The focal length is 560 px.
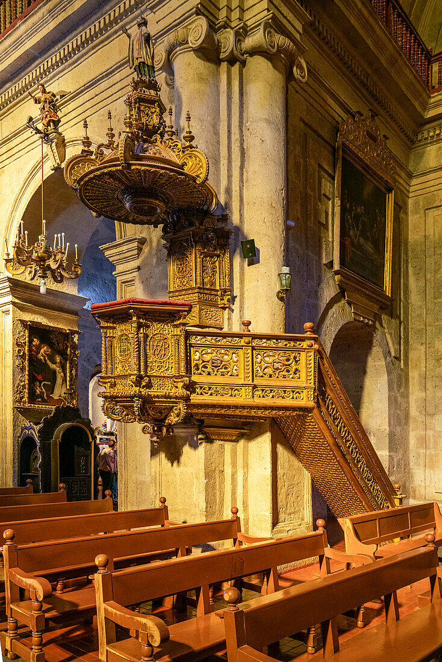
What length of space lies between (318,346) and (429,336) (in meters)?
6.53

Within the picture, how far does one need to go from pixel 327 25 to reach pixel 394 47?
1824 millimetres

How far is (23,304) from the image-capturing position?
10.4 metres

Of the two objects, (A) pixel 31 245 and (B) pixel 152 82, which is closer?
(B) pixel 152 82

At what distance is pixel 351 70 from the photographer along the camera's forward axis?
952 cm

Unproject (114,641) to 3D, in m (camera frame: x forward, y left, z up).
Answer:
(3.11, 0.59, -1.73)

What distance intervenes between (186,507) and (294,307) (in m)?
2.92

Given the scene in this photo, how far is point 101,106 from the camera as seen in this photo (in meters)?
8.59

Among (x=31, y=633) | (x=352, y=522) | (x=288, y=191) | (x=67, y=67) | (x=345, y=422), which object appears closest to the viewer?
(x=31, y=633)

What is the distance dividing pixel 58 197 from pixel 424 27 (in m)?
8.92

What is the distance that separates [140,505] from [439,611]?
451 cm

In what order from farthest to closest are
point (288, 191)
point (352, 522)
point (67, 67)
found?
point (67, 67)
point (288, 191)
point (352, 522)

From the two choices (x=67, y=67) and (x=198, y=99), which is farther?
(x=67, y=67)

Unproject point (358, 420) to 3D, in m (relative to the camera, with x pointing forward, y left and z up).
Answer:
(6.55, -1.61, -1.06)

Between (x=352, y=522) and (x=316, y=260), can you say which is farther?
(x=316, y=260)

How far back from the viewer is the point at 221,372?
216 inches

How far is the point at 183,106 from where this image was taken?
22.5 ft

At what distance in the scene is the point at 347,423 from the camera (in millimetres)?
6180

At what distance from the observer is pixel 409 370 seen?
11.7 m

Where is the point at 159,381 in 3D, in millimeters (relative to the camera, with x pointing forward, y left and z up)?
(5309, 581, -478)

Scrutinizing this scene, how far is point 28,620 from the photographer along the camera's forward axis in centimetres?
355

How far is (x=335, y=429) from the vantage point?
19.6 ft

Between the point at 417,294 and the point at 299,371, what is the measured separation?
6994 mm
